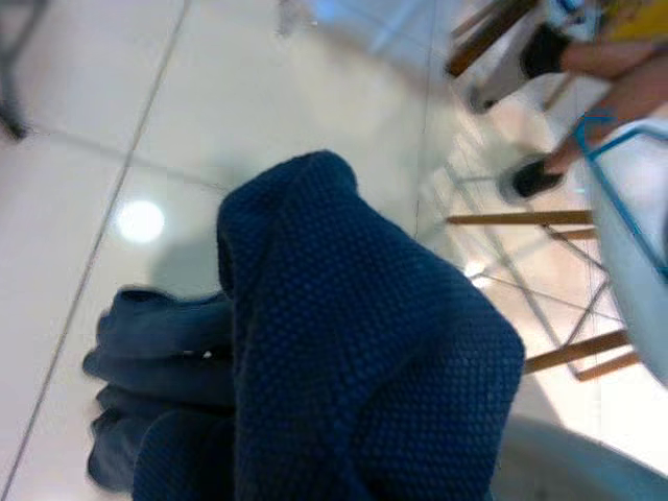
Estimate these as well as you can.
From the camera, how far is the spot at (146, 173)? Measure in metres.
0.814 m.
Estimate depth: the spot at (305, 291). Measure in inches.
2.4 in.
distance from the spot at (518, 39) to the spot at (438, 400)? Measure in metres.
1.219 m.
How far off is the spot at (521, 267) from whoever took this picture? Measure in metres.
1.136 m.
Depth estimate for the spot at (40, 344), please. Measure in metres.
0.687 m.
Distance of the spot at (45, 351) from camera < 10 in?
No.
